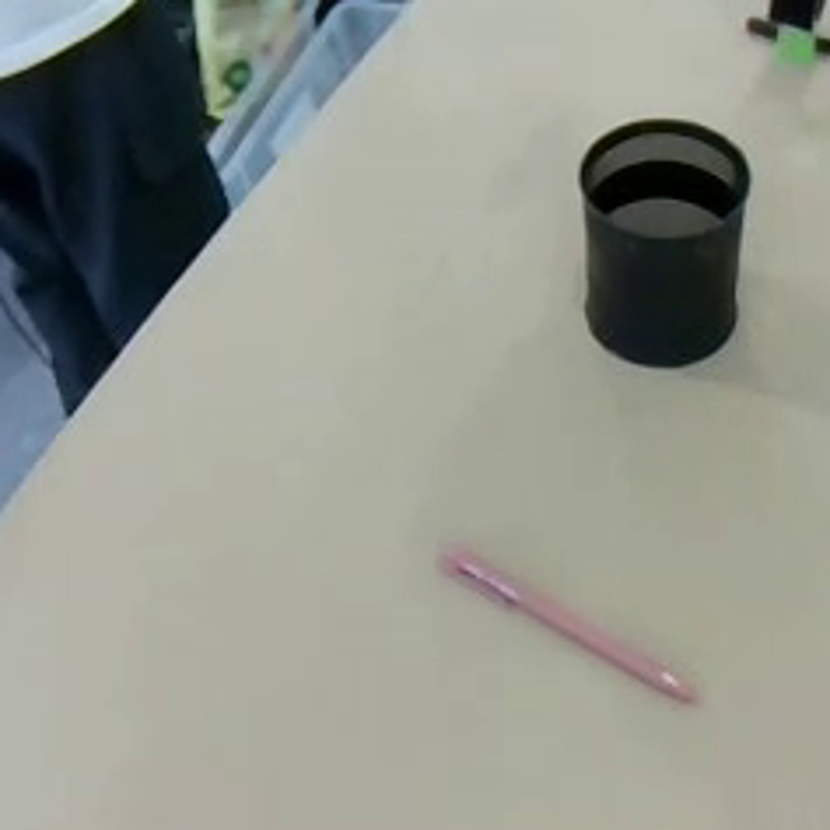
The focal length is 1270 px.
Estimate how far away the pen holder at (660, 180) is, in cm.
65.8
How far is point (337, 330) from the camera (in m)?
0.693
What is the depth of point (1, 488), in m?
1.898
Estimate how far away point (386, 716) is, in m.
0.581
